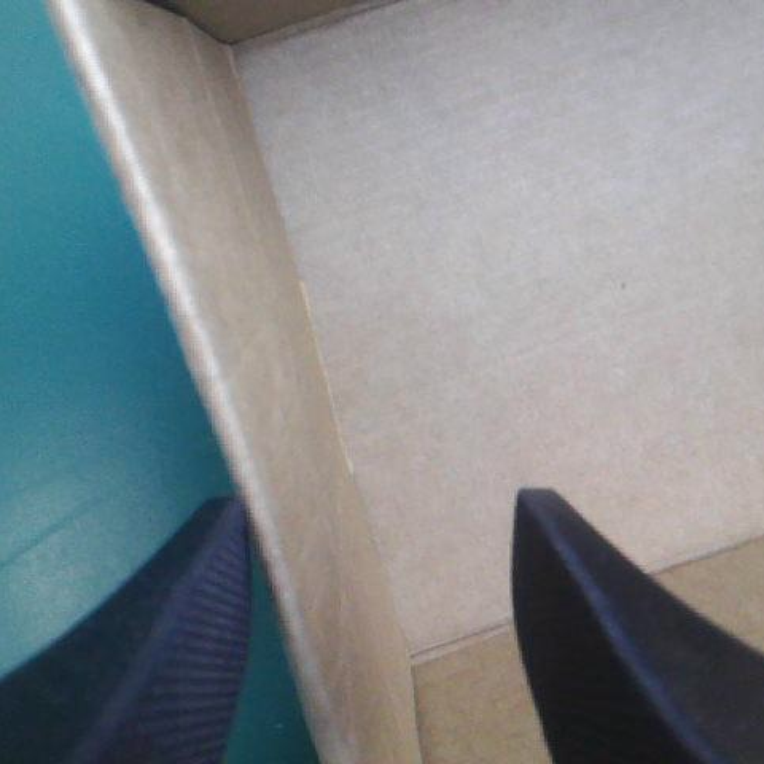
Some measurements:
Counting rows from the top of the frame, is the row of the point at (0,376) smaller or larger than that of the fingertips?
smaller
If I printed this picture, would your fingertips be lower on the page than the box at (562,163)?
yes
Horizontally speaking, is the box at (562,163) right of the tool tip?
yes
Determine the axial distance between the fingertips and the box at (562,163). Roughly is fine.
11 cm
